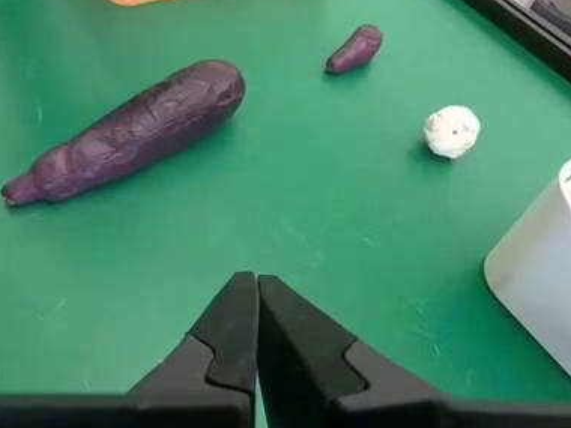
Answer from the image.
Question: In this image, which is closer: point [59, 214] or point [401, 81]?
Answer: point [59, 214]

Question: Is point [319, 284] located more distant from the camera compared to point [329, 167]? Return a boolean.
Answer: false

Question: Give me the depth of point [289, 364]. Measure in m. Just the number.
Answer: 0.08

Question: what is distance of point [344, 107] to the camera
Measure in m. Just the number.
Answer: 0.37

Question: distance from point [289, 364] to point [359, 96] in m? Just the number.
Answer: 0.33

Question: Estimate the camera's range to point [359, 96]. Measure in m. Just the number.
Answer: 0.38

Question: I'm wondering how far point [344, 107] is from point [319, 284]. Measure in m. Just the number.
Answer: 0.15

